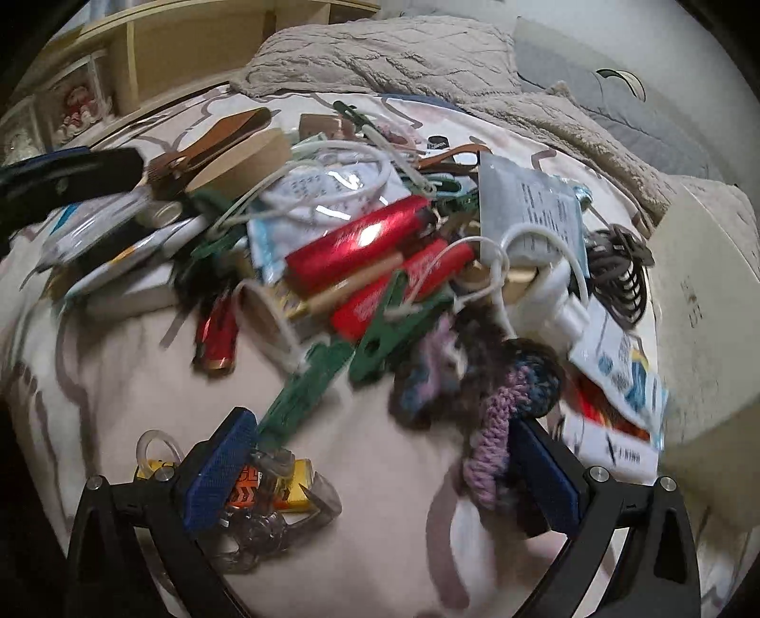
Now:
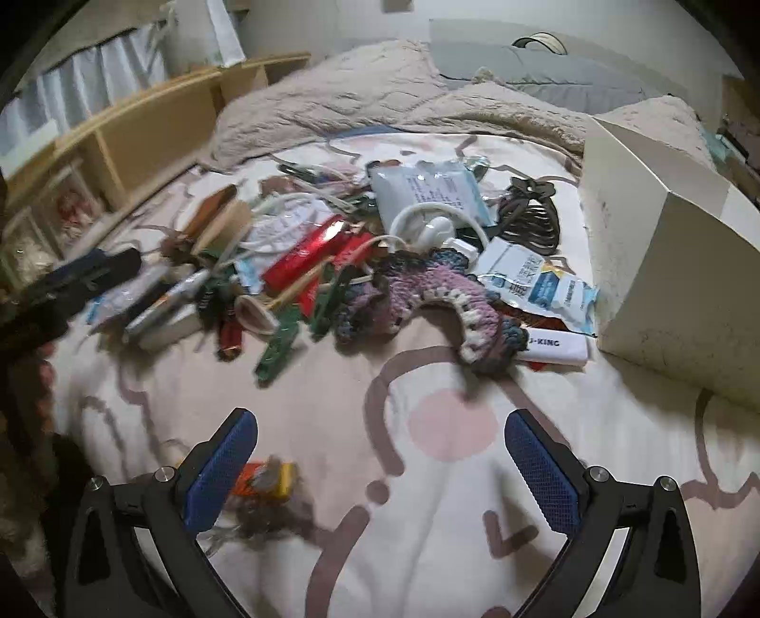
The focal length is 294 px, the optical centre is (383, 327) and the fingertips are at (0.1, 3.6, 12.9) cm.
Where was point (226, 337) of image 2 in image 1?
[211, 335]
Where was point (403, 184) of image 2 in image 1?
[516, 190]
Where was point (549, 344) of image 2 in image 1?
[632, 460]
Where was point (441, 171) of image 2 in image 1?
[554, 190]
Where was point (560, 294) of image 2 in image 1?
[648, 398]
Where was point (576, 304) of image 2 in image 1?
[657, 412]
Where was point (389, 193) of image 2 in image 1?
[498, 195]
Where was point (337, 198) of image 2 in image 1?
[413, 169]
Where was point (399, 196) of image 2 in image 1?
[510, 203]
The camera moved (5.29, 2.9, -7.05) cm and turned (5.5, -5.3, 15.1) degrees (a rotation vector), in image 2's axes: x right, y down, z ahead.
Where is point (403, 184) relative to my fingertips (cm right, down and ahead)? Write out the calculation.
In image 1: (516, 190)
Lens distortion: too large to triangulate
Depth ≈ 21.7 cm
Right of the camera ≈ 1.7 cm
Down from the camera ≈ -11.5 cm
Offset = (right, down, depth) − fingertips = (1.7, -11.5, 21.7) − (0.1, 3.6, 12.9) = (1.6, -15.1, 8.8) cm
Between the fingers? no
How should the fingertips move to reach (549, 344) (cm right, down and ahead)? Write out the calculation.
In image 1: (632, 460)
Lens distortion: too large to triangulate
Depth ≈ 14.9 cm
Right of the camera ≈ 9.5 cm
Down from the camera ≈ 1.0 cm
Offset = (right, down, depth) − fingertips = (9.5, 1.0, 14.9) − (0.1, 3.6, 12.9) = (9.4, -2.6, 2.0) cm
Between the fingers? no
